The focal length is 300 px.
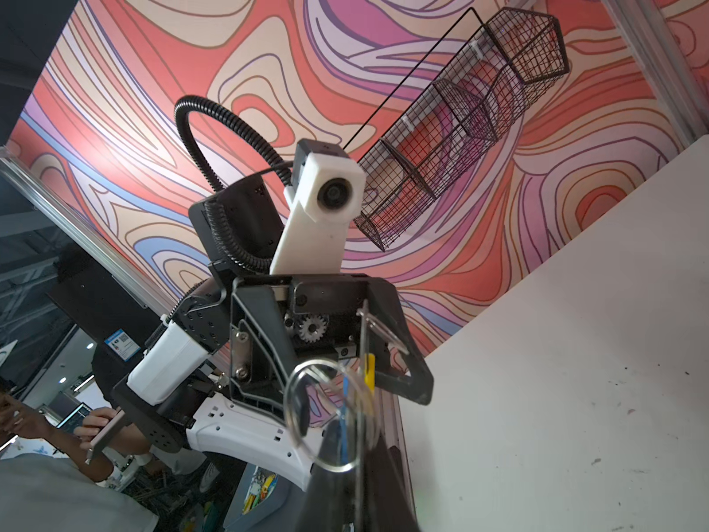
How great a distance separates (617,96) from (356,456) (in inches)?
30.27

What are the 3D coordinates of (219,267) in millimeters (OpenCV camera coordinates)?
(-119, 2, 260)

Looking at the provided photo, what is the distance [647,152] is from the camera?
23.06 inches

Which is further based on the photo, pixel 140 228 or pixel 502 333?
pixel 140 228

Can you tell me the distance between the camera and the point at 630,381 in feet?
1.151

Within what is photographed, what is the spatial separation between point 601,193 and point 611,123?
12.3 cm

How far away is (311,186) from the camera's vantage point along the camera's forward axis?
164mm

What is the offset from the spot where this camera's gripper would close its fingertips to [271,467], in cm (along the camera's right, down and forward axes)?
(-10.9, 20.5, 30.6)

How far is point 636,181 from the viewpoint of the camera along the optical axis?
602 millimetres

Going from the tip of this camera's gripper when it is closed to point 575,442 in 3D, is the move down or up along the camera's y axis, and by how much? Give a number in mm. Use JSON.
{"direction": "down", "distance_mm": 139}

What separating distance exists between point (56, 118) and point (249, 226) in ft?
2.244

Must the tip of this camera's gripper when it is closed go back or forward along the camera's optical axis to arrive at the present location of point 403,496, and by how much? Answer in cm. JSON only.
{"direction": "back", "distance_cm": 3.0}

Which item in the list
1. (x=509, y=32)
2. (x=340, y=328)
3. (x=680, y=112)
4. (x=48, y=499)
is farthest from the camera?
(x=48, y=499)

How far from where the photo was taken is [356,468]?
0.228ft

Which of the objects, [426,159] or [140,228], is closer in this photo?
[426,159]

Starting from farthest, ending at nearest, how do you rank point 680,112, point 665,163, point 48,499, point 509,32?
point 48,499, point 665,163, point 680,112, point 509,32

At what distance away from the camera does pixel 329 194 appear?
0.174 metres

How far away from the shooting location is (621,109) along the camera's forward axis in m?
0.568

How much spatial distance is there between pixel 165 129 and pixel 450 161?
576mm

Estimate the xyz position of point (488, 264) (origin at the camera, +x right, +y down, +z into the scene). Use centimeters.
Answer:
(29.2, -0.3, 66.2)

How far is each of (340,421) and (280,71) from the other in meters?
0.633

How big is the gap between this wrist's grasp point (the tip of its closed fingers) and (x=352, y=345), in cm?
12.4

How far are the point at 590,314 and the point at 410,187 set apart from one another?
14.05 inches

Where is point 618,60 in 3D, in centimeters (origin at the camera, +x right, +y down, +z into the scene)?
(47.5, -34.7, 54.7)

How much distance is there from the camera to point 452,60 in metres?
0.529

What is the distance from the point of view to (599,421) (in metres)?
0.345

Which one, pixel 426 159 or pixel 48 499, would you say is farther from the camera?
pixel 48 499
